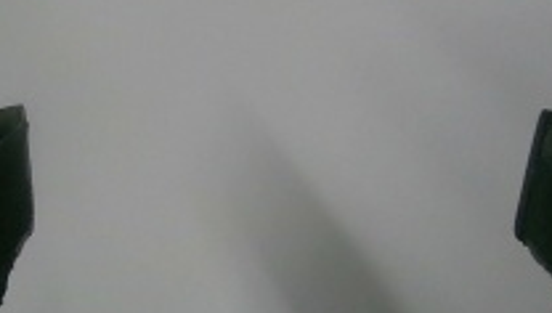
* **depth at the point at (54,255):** 0.20 m.
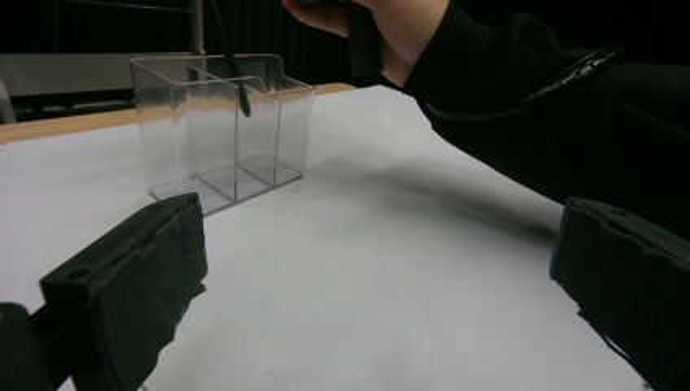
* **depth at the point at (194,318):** 0.19 m.
